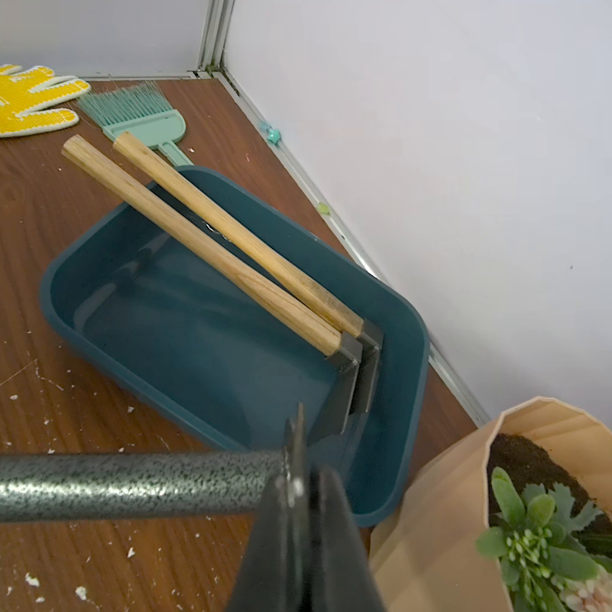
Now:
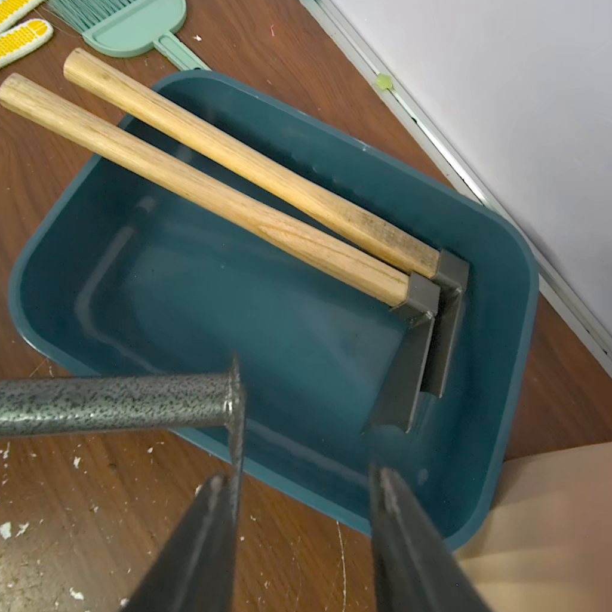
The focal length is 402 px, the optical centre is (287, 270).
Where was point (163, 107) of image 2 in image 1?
[182, 182]
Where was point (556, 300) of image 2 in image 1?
[442, 375]
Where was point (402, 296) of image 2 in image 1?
[336, 345]
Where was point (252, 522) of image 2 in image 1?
[207, 522]
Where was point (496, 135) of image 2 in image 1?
[400, 251]
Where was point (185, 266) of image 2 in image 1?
[167, 306]
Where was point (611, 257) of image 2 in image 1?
[475, 341]
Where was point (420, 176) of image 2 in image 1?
[352, 263]
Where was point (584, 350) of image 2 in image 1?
[462, 414]
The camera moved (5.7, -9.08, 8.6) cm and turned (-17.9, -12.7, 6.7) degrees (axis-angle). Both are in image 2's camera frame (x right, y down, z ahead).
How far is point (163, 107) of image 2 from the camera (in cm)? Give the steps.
Match in image 1: (182, 182)
Lens distortion: small, but non-square pixels can throw off triangulation
Estimated depth ≈ 31.8 cm
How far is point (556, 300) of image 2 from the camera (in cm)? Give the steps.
Match in image 1: (442, 375)
Lens distortion: small, but non-square pixels can throw off triangulation
Estimated depth ≈ 40.4 cm
